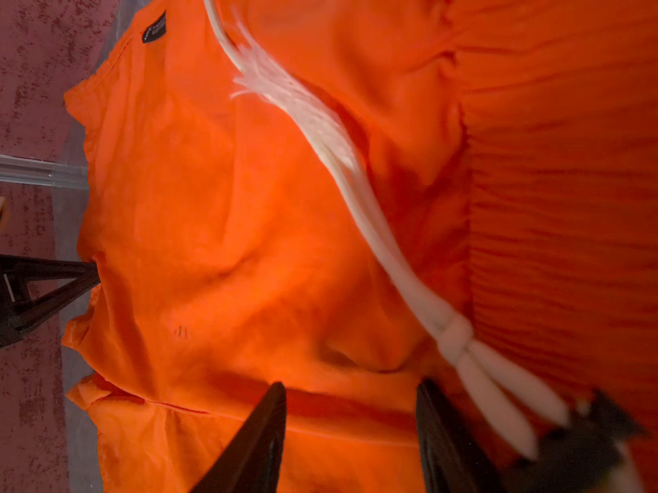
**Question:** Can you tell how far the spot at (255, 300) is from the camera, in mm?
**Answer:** around 133 millimetres

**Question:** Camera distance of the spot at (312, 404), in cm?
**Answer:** around 11.9 centimetres

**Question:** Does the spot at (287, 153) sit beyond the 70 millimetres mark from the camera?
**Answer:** yes

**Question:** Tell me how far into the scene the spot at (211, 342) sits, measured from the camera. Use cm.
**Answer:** around 15.7 centimetres

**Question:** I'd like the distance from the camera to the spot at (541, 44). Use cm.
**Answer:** around 6.4 centimetres

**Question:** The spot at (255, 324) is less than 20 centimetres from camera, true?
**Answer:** yes

